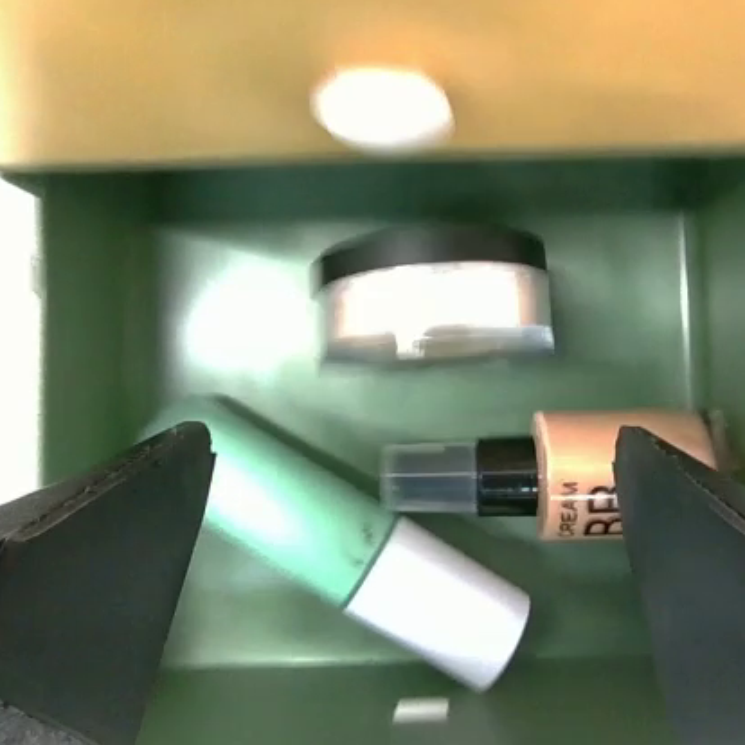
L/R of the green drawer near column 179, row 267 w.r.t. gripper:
Left.
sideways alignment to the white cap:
Right 0.3 cm.
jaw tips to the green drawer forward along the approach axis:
8.1 cm.
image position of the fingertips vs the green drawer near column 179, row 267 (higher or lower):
Lower.
